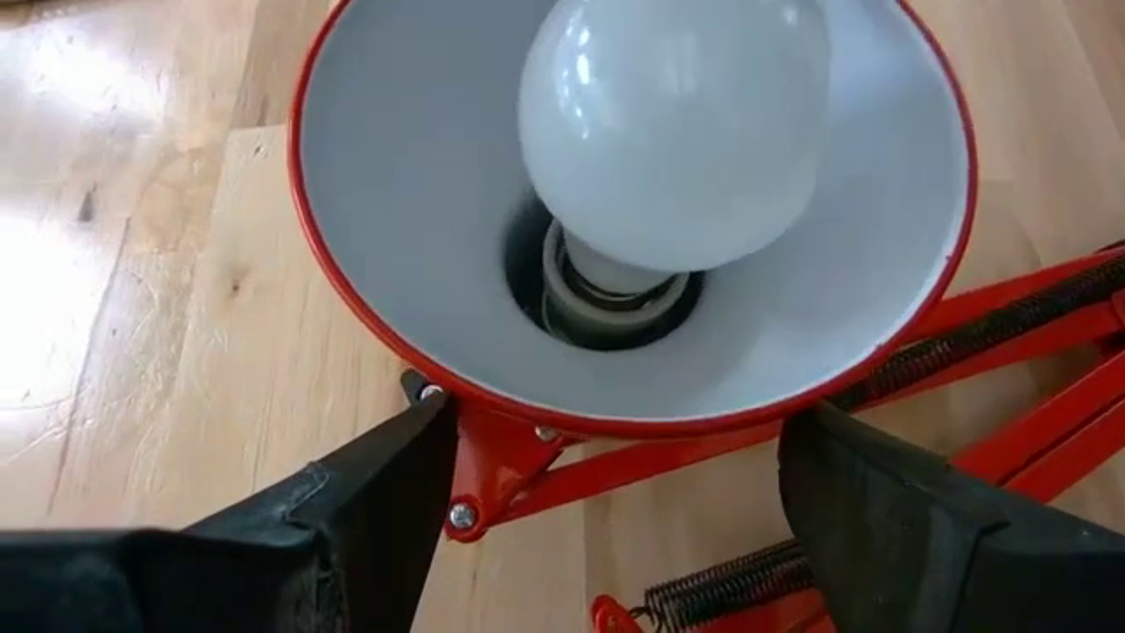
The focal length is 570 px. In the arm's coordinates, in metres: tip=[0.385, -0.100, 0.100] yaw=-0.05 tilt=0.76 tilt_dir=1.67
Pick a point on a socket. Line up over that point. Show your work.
Socket: pixel (607, 298)
Going straight down, the gripper lands at: (637, 487)
Offset right in the image ≈ -0.003 m
Offset up in the image ≈ 0.033 m
Image right, in the arm's axes = (cos(yaw), sin(yaw)) = (cos(-0.05), sin(-0.05)) = (0.999, -0.050)
Image up, in the arm's axes = (-sin(yaw), cos(yaw)) = (0.050, 0.999)
Move = offset right * image right + offset up * image up = -0.003 * (0.999, -0.050) + 0.033 * (0.050, 0.999) = (-0.001, 0.033) m
Goal = tip + move = (0.385, -0.100) + (-0.001, 0.033) = (0.384, -0.067) m
Distance to move = sqrt((-0.001)^2 + 0.033^2) = 0.033 m
Lined up already (within 0.02 m)? 0.033 >= 0.02, so no
